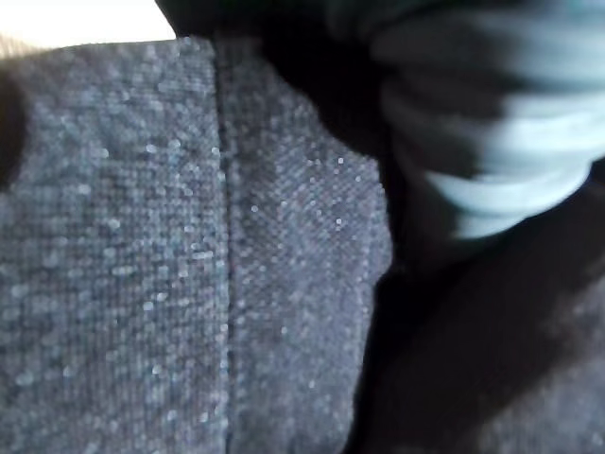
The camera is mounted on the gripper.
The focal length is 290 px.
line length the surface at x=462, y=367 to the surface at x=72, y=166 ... 89 mm
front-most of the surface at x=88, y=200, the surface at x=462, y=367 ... the surface at x=88, y=200
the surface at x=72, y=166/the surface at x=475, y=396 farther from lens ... the surface at x=475, y=396
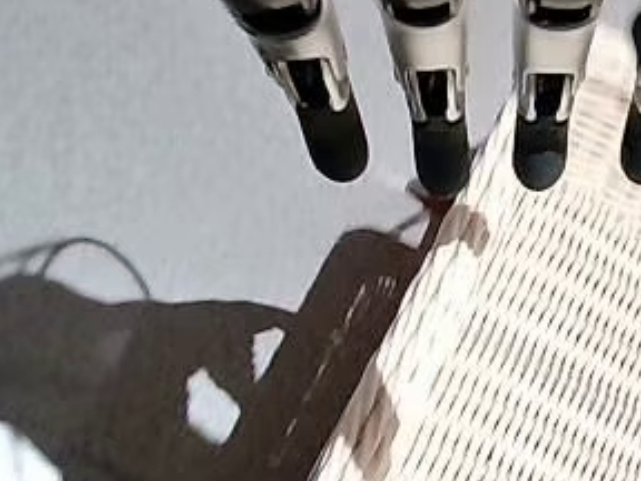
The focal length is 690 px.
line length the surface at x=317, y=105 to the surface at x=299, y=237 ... 411 mm
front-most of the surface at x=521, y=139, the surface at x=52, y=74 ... the surface at x=521, y=139
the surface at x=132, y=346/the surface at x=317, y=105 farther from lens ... the surface at x=132, y=346
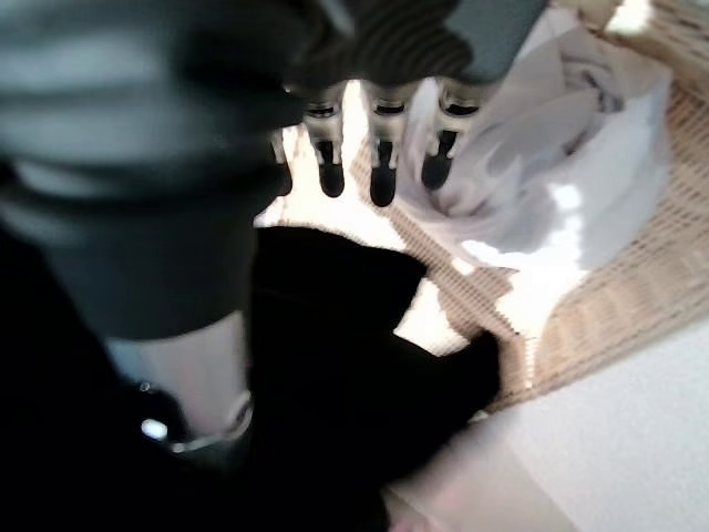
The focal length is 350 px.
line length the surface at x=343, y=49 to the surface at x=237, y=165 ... 28 mm
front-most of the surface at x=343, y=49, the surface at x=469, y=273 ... the surface at x=343, y=49
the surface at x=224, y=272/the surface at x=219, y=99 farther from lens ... the surface at x=224, y=272
